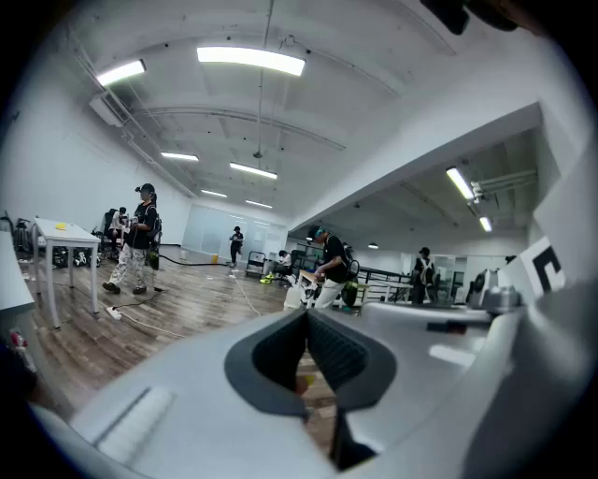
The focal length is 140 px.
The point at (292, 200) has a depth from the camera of 5.84m.
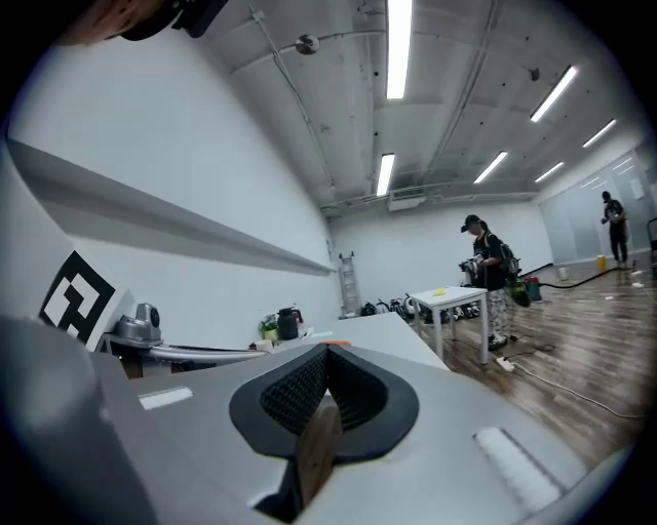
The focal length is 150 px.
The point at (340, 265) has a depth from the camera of 4.02m.
